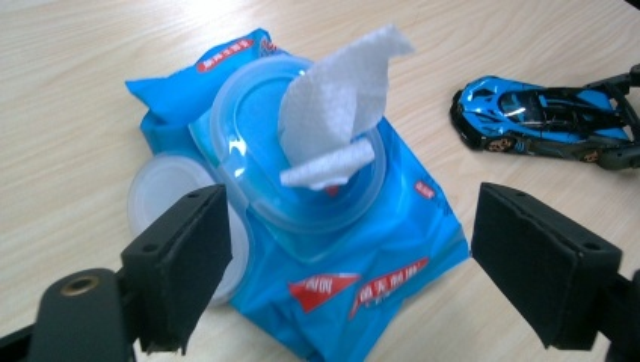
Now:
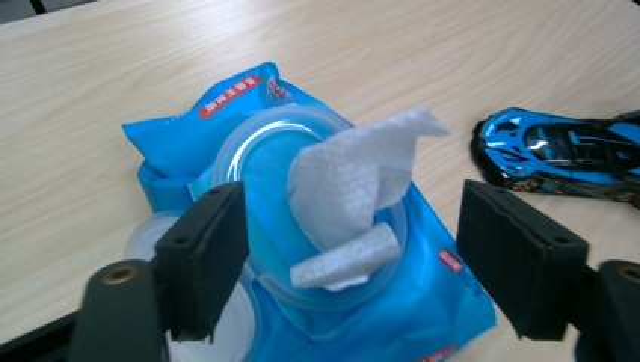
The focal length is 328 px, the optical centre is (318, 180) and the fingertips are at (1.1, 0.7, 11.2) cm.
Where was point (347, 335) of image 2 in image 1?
[335, 254]
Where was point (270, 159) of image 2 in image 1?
[263, 100]
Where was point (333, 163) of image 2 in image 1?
[316, 83]
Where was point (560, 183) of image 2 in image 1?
[531, 142]
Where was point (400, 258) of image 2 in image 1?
[380, 187]
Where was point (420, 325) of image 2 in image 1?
[397, 239]
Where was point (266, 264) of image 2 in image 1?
[259, 191]
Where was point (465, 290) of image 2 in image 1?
[437, 211]
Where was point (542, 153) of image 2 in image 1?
[516, 116]
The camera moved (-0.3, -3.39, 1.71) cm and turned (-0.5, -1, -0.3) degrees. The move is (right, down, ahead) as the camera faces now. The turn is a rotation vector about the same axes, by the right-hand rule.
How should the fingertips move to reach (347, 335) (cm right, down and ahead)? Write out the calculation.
Same point in image 1: (335, 254)
Lens distortion: small
Corrected for the turn = (335, 254) rotated by (0.5, 1, 0.3) degrees = (340, 251)
Shift in y = 251 - 335 = -84 px
Pixels from centre = 251 - 180 = 71 px
Depth = (focal length * move down - pixels from centre * move ahead) / shift = (328 * (-3.39) - 71 * 1.71) / (-84) = (-1111.92 - 121.41) / (-84) = -1233.33 / (-84) = 14.7 cm
Right of the camera = (x - centre x) * depth / focal length = (347 - 318) * 14.7 / 328 = 1.3 cm
Down from the camera = (y - centre y) * depth / focal length = (335 - 180) * 14.7 / 328 = 6.9 cm
Offset = (right, down, depth) - fingertips = (1.3, 6.9, 14.7) - (1.1, 0.7, 11.2) = (0.2, 6.2, 3.5) cm
Between the fingers? no
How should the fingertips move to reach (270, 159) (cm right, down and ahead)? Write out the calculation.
Same point in image 1: (263, 100)
Lens distortion: small
Corrected for the turn = (263, 100) rotated by (0.5, 1, 0.3) degrees = (269, 97)
Shift in y = 97 - 159 = -62 px
Pixels from centre = 97 - 180 = -83 px
Depth = (focal length * move down - pixels from centre * move ahead) / shift = (328 * (-3.39) - (-83) * 1.71) / (-62) = (-1111.92 - (-141.93)) / (-62) = -969.99 / (-62) = 15.6 cm
Right of the camera = (x - centre x) * depth / focal length = (270 - 318) * 15.6 / 328 = -2.3 cm
Down from the camera = (y - centre y) * depth / focal length = (159 - 180) * 15.6 / 328 = -1.0 cm
Offset = (right, down, depth) - fingertips = (-2.3, -1.0, 15.6) - (1.1, 0.7, 11.2) = (-3.4, -1.7, 4.4) cm
Between the fingers? no
